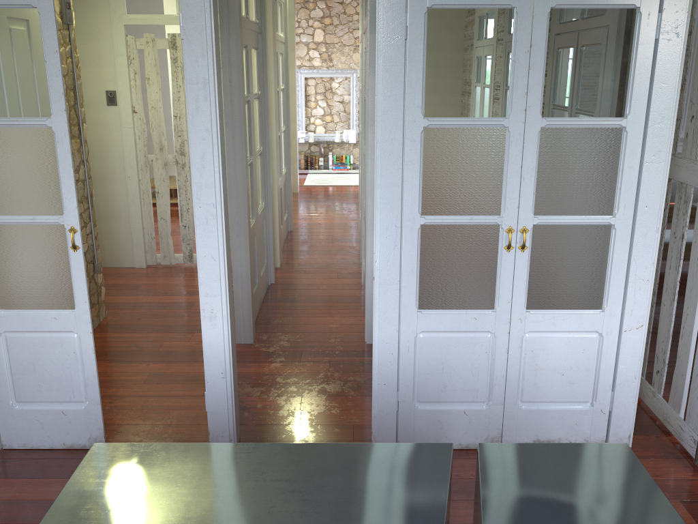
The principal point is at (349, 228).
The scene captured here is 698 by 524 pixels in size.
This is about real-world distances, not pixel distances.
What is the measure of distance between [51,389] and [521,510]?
7.51 ft

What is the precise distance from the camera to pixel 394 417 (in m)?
2.93

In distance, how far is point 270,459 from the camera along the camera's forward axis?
1.86 m

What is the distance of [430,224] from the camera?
2705mm

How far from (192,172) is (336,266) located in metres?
3.23

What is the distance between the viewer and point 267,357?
155 inches

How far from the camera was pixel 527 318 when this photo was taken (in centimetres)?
281

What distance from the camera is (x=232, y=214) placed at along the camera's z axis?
154 inches

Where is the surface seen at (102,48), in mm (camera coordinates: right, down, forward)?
(-2126, -1553, 5208)

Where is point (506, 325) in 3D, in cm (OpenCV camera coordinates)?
(73, 45, 281)

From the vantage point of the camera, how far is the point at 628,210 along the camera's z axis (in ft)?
8.77

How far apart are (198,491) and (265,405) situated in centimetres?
168

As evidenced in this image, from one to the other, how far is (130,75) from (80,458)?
11.4 feet

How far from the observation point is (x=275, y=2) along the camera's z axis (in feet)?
19.1

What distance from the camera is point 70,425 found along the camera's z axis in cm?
295

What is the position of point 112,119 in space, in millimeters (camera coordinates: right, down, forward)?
(-2101, -964, 5368)

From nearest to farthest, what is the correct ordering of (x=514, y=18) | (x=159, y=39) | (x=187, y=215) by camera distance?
(x=514, y=18) → (x=159, y=39) → (x=187, y=215)

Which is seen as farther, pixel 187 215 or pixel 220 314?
pixel 187 215

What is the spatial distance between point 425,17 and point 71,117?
264 centimetres

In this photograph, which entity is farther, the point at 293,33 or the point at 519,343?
the point at 293,33

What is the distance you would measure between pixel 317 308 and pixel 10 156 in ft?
8.60

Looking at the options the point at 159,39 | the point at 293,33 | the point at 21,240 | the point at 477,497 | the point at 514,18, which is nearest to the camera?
the point at 477,497

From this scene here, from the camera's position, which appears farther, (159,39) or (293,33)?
(293,33)
